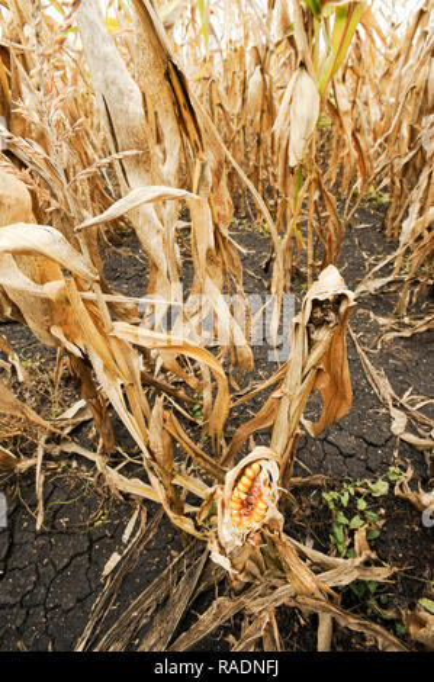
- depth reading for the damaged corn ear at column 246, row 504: 0.565 m.
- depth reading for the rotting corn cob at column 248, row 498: 0.568 m.
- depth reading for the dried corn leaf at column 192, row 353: 0.595 m.
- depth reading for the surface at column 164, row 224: 0.689 m.
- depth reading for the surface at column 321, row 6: 0.667 m.
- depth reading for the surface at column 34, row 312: 0.728 m.
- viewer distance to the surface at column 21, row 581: 0.824 m.
